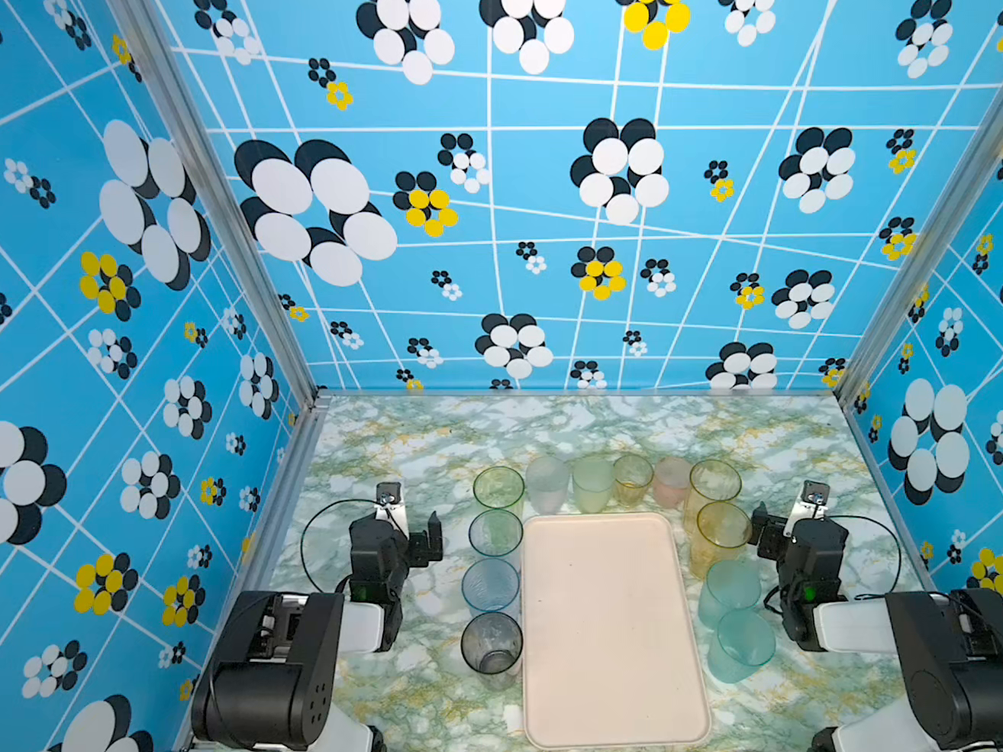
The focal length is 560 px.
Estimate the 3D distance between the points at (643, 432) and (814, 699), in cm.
55.6
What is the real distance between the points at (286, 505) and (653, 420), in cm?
75.1
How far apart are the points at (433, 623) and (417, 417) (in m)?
0.45
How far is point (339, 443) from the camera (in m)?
1.15
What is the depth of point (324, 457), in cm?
112.5
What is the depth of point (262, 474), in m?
1.11
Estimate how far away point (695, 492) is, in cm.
90.2
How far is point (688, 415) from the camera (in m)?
1.20
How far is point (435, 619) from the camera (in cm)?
91.4
